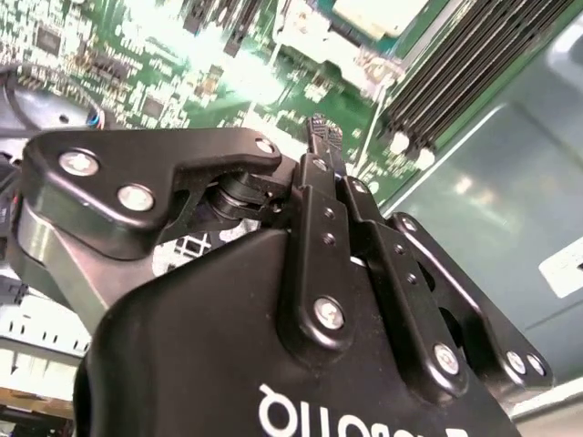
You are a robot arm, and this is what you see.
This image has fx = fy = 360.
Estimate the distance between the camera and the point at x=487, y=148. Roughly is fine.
It's 8 inches away.
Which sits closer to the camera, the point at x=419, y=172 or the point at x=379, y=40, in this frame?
The point at x=379, y=40 is closer to the camera.
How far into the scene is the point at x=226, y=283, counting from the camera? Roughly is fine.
I'd say 3 inches.
